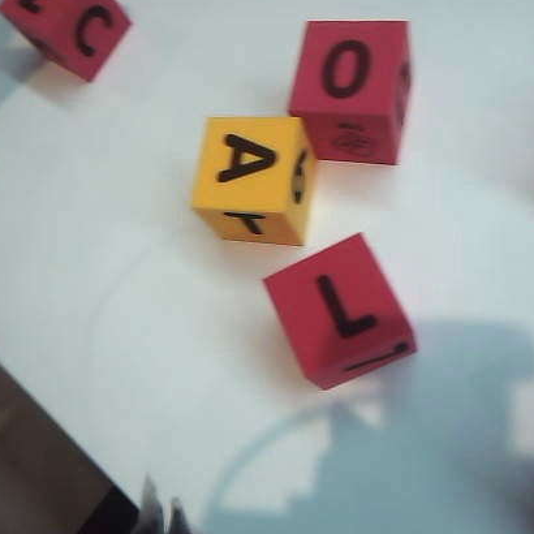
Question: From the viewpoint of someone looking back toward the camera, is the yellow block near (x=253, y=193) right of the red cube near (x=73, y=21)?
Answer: no

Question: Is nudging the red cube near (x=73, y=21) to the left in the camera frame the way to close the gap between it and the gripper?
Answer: no

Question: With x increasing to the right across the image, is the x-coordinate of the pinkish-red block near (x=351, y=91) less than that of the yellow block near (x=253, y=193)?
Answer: no

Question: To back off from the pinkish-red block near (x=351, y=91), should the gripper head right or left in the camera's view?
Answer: left

